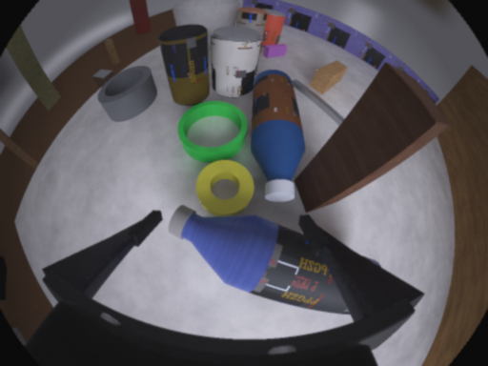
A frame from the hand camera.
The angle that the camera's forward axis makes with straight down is 23 degrees.
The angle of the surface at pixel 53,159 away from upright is 90 degrees.
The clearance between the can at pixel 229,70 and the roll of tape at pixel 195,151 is 1.4 inches.
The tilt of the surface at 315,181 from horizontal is 90 degrees.
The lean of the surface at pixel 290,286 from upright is 64 degrees.
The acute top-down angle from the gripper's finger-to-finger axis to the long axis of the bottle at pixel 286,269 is 22 degrees.
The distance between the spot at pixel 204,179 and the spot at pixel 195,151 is 1.4 inches.
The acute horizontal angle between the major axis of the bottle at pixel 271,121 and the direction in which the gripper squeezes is 88 degrees.
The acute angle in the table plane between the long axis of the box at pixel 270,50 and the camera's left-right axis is 36 degrees.
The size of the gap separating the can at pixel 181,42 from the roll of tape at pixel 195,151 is 1.0 inches.
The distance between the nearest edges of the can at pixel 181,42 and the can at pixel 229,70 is 0.2 inches.
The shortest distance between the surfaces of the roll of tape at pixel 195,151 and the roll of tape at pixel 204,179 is 0.3 inches.
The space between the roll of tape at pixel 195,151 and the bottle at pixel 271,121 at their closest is 0.2 inches.
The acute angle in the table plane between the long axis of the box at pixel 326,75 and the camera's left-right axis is 47 degrees.
